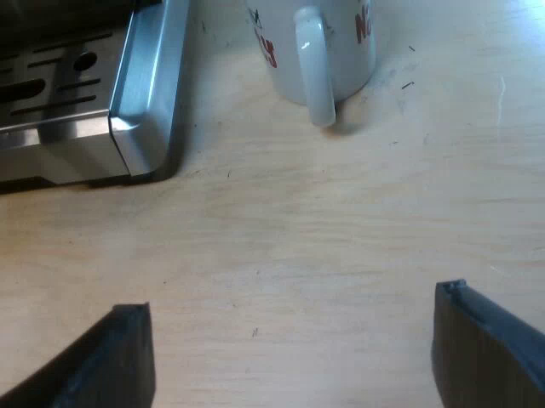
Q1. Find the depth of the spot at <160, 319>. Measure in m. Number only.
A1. 0.315

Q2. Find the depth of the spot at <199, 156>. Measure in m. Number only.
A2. 0.379

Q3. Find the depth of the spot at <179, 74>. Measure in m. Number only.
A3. 0.432

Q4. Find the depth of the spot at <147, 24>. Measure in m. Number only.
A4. 0.389

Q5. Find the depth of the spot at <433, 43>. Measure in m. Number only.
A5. 0.385

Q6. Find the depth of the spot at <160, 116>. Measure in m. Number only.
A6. 0.355

